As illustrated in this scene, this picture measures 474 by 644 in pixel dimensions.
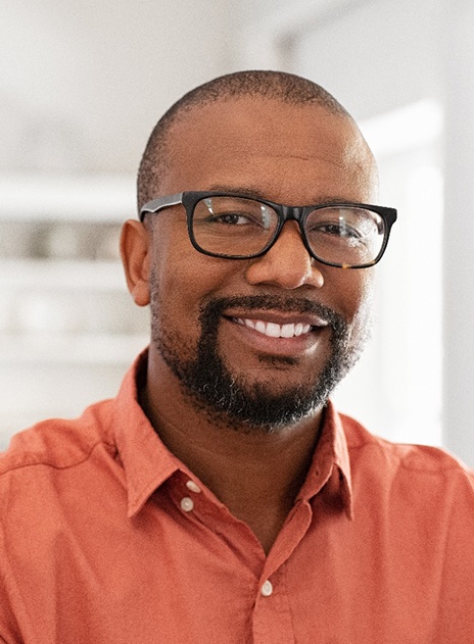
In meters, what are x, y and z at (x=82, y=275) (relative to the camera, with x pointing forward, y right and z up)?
(3.75, -0.59, 0.18)

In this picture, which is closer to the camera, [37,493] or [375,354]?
[37,493]

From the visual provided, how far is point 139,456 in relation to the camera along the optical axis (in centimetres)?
127

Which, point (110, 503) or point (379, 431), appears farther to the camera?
point (379, 431)

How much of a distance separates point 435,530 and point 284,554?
0.77ft

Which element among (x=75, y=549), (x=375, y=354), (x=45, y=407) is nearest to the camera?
(x=75, y=549)

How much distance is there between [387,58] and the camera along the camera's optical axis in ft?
10.0

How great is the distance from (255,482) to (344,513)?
0.42ft

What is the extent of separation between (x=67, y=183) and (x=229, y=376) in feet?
8.68

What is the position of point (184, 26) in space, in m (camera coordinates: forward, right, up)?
(4.13, -0.22, 1.24)

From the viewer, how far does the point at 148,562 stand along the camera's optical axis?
1.20m

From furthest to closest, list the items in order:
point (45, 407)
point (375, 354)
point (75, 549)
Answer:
point (45, 407) → point (375, 354) → point (75, 549)

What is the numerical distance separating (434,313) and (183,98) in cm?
187

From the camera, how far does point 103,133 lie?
13.2 feet

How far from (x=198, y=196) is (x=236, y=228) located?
0.06m

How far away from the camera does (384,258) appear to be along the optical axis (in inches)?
125

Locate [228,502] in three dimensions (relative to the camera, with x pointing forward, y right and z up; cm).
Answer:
(133, -1, -24)

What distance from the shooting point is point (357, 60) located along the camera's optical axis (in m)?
3.22

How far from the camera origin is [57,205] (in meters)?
3.75

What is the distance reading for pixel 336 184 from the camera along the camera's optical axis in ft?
4.25

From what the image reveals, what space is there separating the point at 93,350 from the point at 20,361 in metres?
0.30

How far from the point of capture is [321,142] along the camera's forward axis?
51.5 inches

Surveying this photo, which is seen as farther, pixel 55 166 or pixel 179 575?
pixel 55 166
